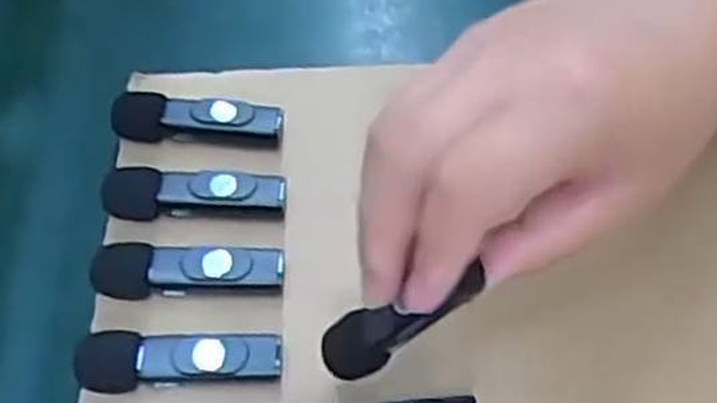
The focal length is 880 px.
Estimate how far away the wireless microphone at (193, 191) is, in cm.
32.4
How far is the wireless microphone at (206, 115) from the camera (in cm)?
34.3
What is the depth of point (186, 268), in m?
0.300
